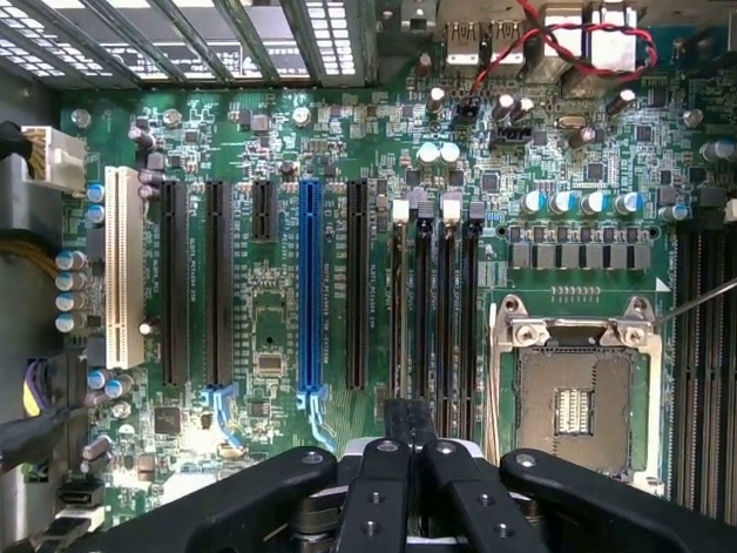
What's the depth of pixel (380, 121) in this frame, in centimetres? about 20.3 cm
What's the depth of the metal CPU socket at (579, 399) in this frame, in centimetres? about 20.1 cm
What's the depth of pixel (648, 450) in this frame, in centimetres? about 20.1 cm
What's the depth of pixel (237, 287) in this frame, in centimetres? about 20.5 cm
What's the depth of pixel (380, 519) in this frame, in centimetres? about 7.9 cm
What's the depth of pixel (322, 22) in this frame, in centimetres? about 15.1 cm
